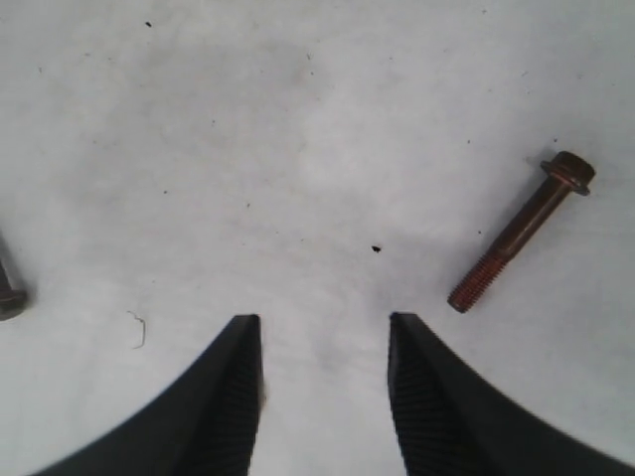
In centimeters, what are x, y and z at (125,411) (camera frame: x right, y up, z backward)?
(-9.3, -8.4, -24.4)

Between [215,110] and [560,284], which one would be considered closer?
[560,284]

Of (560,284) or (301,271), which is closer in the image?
(560,284)

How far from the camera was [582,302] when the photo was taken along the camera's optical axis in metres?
0.197

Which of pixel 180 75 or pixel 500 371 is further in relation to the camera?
pixel 180 75

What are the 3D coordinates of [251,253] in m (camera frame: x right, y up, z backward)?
(-0.030, -0.007, -0.228)

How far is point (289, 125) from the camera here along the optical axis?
0.223m

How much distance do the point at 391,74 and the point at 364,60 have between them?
1.4 centimetres

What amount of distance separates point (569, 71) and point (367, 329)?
0.135 metres

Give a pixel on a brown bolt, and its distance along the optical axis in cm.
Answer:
[523, 230], 19.0 cm

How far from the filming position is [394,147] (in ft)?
0.698

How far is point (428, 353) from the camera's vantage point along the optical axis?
0.095m

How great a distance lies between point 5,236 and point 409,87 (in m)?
0.217

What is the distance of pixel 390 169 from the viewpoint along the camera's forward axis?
0.213 metres

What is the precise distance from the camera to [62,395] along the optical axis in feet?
0.826

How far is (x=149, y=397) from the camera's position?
0.792 ft

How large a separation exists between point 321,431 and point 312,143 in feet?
0.423

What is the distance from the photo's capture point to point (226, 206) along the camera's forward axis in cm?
23.1
